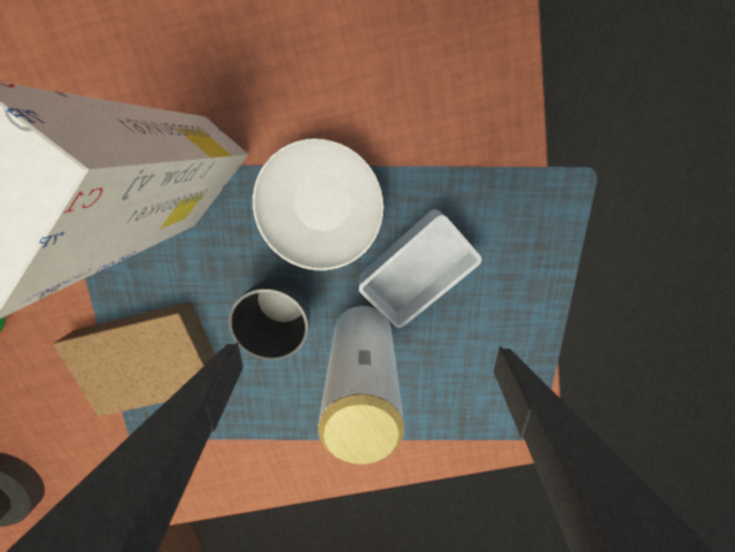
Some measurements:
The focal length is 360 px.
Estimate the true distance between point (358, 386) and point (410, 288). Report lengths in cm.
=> 12.9 cm
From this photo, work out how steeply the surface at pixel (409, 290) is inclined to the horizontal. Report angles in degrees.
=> 0 deg
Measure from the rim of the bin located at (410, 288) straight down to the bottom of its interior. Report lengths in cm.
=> 2.7 cm
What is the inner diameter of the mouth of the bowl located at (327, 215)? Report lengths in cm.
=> 9.6 cm
